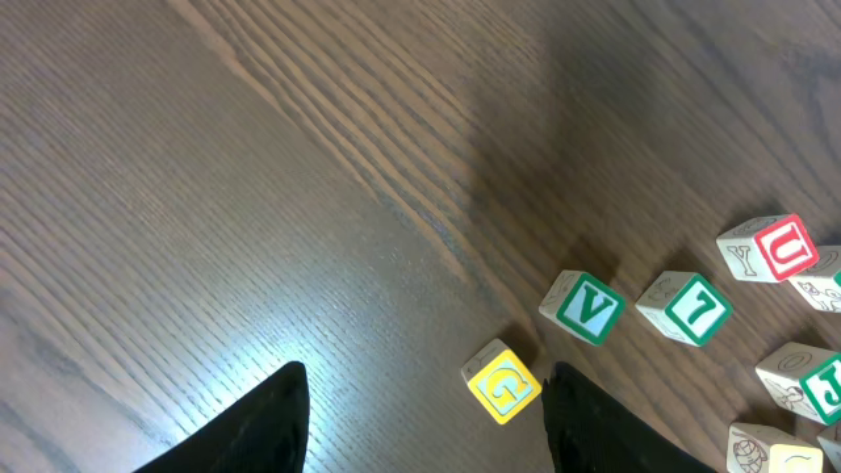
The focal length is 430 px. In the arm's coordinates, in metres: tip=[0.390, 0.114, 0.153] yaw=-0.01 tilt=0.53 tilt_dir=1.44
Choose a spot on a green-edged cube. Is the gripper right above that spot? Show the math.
Green-edged cube: pixel (582, 304)
Going straight down, the gripper lands at: (402, 312)
Offset right in the picture ≈ 0.096 m
Offset up in the picture ≈ 0.008 m
Picture right, in the arm's axes = (cos(yaw), sin(yaw)) = (cos(-0.01), sin(-0.01)) = (1.000, -0.010)
Picture up, in the arm's axes = (-sin(yaw), cos(yaw)) = (0.010, 1.000)
Move = offset right * picture right + offset up * picture up = 0.096 * (1.000, -0.010) + 0.008 * (0.010, 1.000) = (0.096, 0.007) m
Goal = tip + move = (0.390, 0.114) + (0.096, 0.007) = (0.486, 0.121) m
Distance to move = sqrt(0.096^2 + 0.007^2) = 0.096 m
Lined up (within 0.02 m)? 0.096 >= 0.02, so no
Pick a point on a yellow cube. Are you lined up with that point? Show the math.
Yellow cube: pixel (503, 385)
Going straight down, the gripper lands at: (402, 312)
Offset right in the picture ≈ 0.053 m
Offset up in the picture ≈ -0.035 m
Picture right, in the arm's axes = (cos(yaw), sin(yaw)) = (cos(-0.01), sin(-0.01)) = (1.000, -0.010)
Picture up, in the arm's axes = (-sin(yaw), cos(yaw)) = (0.010, 1.000)
Move = offset right * picture right + offset up * picture up = 0.053 * (1.000, -0.010) + (-0.035) * (0.010, 1.000) = (0.053, -0.036) m
Goal = tip + move = (0.390, 0.114) + (0.053, -0.036) = (0.443, 0.078) m
Distance to move = sqrt(0.053^2 + (-0.036)^2) = 0.064 m
Lined up (within 0.02 m)? 0.064 >= 0.02, so no
